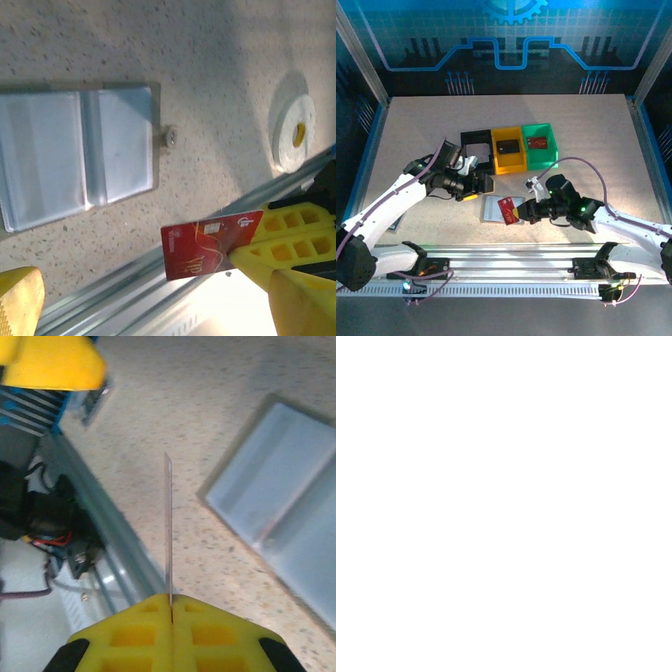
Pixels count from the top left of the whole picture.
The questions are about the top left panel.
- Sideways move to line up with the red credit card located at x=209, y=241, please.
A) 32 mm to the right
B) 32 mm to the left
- A) 32 mm to the right
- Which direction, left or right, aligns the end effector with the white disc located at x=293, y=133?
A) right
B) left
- A) right
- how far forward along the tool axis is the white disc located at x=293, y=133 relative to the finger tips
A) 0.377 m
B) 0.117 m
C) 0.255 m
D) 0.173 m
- A) 0.377 m
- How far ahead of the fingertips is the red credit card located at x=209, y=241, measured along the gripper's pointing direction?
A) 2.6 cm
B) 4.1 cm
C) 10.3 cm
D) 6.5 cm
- D) 6.5 cm
